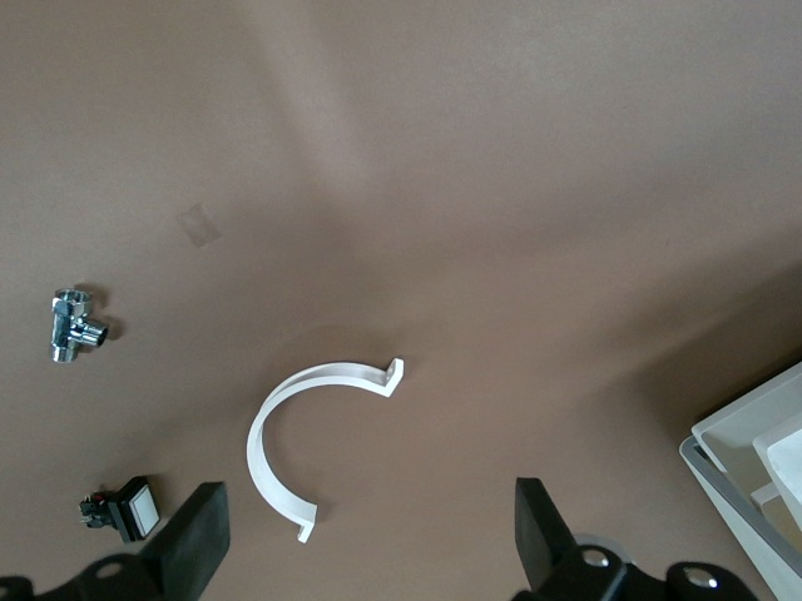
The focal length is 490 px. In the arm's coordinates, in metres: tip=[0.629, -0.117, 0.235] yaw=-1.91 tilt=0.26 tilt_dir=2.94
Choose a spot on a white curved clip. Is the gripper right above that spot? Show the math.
White curved clip: at (257, 458)
Going straight down, the gripper lands at: (380, 281)
Error right in the picture ≈ -0.114 m
Error up in the picture ≈ -0.157 m
Picture right, in the arm's axes = (cos(yaw), sin(yaw)) = (cos(-1.91), sin(-1.91)) = (-0.333, -0.943)
Picture up, in the arm's axes = (-sin(yaw), cos(yaw)) = (0.943, -0.333)
Move = error right × picture right + error up × picture up = -0.114 × (-0.333, -0.943) + (-0.157) × (0.943, -0.333) = (-0.110, 0.160) m
New position = tip + move = (0.629, -0.117) + (-0.110, 0.160) = (0.519, 0.043) m
Length of the move = √((-0.110)² + 0.160²) = 0.194 m
Lined up (within 0.02 m)? 0.194 ≥ 0.02, so no
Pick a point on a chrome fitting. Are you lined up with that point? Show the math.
Chrome fitting: at (73, 326)
Going straight down, the gripper lands at: (380, 281)
Error right in the picture ≈ -0.245 m
Error up in the picture ≈ -0.025 m
Picture right, in the arm's axes = (cos(yaw), sin(yaw)) = (cos(-1.91), sin(-1.91)) = (-0.333, -0.943)
Picture up, in the arm's axes = (-sin(yaw), cos(yaw)) = (0.943, -0.333)
Move = error right × picture right + error up × picture up = -0.245 × (-0.333, -0.943) + (-0.025) × (0.943, -0.333) = (0.058, 0.239) m
New position = tip + move = (0.629, -0.117) + (0.058, 0.239) = (0.687, 0.122) m
Length of the move = √(0.058² + 0.239²) = 0.246 m
Lined up (within 0.02 m)? 0.246 ≥ 0.02, so no
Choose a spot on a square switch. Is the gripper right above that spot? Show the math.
Square switch: at (127, 507)
Going straight down, the gripper lands at: (380, 281)
Error right in the picture ≈ -0.227 m
Error up in the picture ≈ -0.189 m
Picture right, in the arm's axes = (cos(yaw), sin(yaw)) = (cos(-1.91), sin(-1.91)) = (-0.333, -0.943)
Picture up, in the arm's axes = (-sin(yaw), cos(yaw)) = (0.943, -0.333)
Move = error right × picture right + error up × picture up = -0.227 × (-0.333, -0.943) + (-0.189) × (0.943, -0.333) = (-0.103, 0.277) m
New position = tip + move = (0.629, -0.117) + (-0.103, 0.277) = (0.526, 0.160) m
Length of the move = √((-0.103)² + 0.277²) = 0.296 m
Lined up (within 0.02 m)? 0.296 ≥ 0.02, so no
